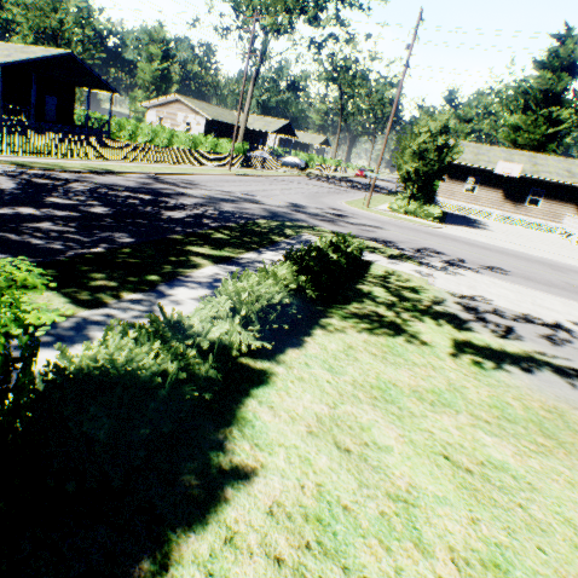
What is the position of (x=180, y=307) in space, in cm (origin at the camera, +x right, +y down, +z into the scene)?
(-184, 30, 644)

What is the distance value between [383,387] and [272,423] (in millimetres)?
2024

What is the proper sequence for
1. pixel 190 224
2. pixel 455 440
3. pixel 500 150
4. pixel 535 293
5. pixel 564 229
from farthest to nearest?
pixel 500 150 → pixel 564 229 → pixel 535 293 → pixel 190 224 → pixel 455 440

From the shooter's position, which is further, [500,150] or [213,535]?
[500,150]

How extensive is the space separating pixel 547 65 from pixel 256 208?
42229mm

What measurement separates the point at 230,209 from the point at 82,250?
8405 mm

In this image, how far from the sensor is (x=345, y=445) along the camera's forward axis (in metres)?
4.56

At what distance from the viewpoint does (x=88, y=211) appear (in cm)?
1102

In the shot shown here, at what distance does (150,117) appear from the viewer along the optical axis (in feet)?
171

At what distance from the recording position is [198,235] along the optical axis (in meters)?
10.8

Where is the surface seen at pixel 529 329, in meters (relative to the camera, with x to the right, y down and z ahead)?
(5.61, 0.89, 9.86)

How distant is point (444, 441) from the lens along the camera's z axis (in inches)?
200

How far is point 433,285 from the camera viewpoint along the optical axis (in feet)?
38.0

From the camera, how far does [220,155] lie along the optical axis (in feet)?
108

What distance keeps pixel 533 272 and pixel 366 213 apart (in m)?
9.58

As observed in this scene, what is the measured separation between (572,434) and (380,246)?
31.7 ft

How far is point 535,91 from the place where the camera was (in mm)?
42046

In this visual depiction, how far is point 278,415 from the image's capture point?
15.5 feet

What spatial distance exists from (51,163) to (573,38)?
50908mm

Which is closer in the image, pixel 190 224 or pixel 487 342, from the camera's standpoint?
pixel 487 342

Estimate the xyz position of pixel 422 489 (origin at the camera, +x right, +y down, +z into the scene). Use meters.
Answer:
(1.32, 1.99, 4.28)

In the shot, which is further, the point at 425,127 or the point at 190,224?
the point at 425,127

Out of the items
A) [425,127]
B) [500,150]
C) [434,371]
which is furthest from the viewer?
[500,150]
